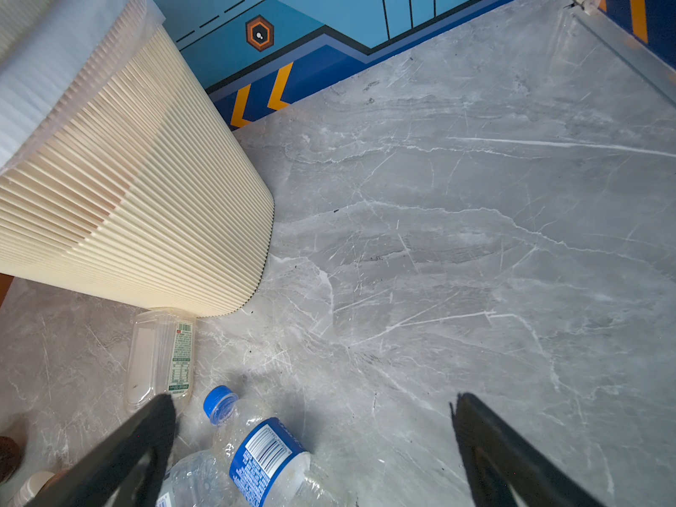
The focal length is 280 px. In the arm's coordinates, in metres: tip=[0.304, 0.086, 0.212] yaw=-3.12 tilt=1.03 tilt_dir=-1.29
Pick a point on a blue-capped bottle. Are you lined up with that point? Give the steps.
Blue-capped bottle: pixel (262, 456)
Where the gripper would land if lowered vertically: (397, 413)
Error right in the picture ~ -0.104 m
Error up in the picture ~ -0.028 m
Picture right, in the arm's axes = (cos(yaw), sin(yaw)) = (cos(-3.12), sin(-3.12)) = (-1.000, -0.022)
Picture up, in the arm's axes = (-sin(yaw), cos(yaw)) = (0.022, -1.000)
Move = error right * picture right + error up * picture up = -0.104 * (-1.000, -0.022) + (-0.028) * (0.022, -1.000) = (0.103, 0.030) m
Goal = tip + move = (0.304, 0.086) + (0.103, 0.030) = (0.407, 0.116) m
Length of the move = sqrt(0.103**2 + 0.030**2) = 0.107 m
Lined up (within 0.02 m)? 0.107 >= 0.02, so no
